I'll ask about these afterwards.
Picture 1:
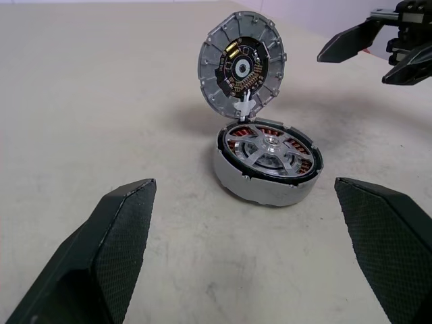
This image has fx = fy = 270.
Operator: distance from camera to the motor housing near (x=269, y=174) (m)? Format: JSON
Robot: {"value_m": 0.184}
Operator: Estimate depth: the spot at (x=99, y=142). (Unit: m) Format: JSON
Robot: {"value_m": 0.235}
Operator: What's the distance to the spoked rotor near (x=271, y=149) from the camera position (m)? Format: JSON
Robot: {"value_m": 0.207}
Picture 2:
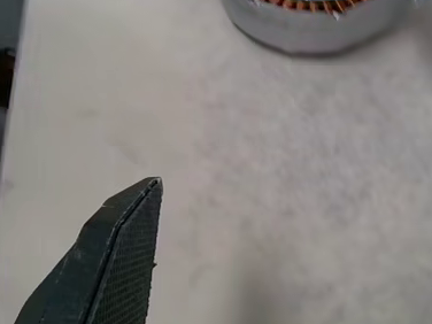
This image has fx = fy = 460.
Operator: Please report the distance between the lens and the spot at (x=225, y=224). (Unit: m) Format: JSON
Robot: {"value_m": 0.168}
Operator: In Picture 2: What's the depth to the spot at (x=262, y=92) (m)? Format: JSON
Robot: {"value_m": 0.194}
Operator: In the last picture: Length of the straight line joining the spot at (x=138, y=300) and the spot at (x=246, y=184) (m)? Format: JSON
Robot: {"value_m": 0.094}
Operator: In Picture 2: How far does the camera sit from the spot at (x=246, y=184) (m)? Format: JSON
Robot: {"value_m": 0.175}
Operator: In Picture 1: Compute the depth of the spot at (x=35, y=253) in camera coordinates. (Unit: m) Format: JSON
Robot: {"value_m": 0.152}
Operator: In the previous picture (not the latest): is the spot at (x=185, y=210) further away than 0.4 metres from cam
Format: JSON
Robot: {"value": false}
